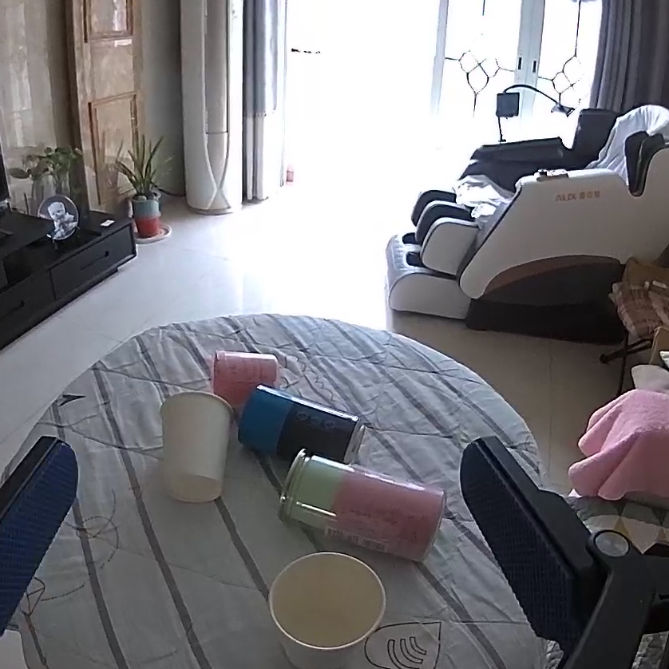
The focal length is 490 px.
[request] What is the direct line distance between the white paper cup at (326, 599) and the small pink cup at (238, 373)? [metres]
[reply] ~0.269 m
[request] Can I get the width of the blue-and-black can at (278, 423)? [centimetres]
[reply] ~5.7 cm
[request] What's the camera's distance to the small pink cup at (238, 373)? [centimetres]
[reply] ~50.7 cm
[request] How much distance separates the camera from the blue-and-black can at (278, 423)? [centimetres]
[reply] ~44.9 cm
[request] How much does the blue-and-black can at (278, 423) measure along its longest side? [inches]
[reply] ~4.5 in
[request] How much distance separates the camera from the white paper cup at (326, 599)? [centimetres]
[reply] ~27.6 cm
